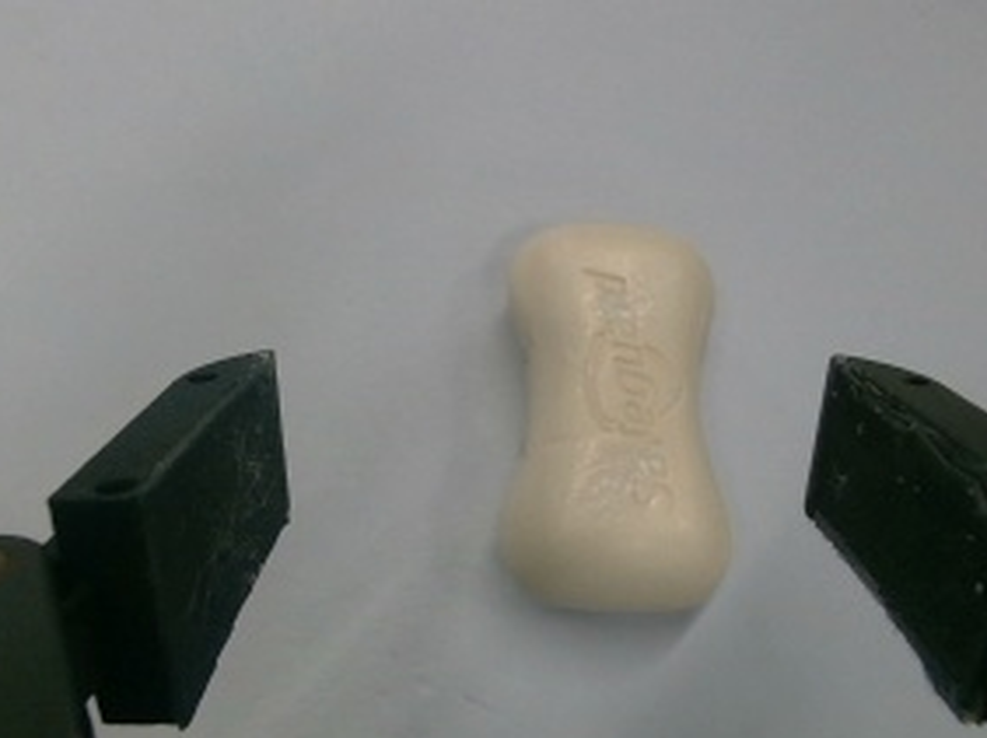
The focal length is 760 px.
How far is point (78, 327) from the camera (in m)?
0.195
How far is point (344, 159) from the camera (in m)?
0.219
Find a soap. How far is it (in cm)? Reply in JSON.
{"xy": [614, 417], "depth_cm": 16.6}
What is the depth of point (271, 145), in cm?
21.8
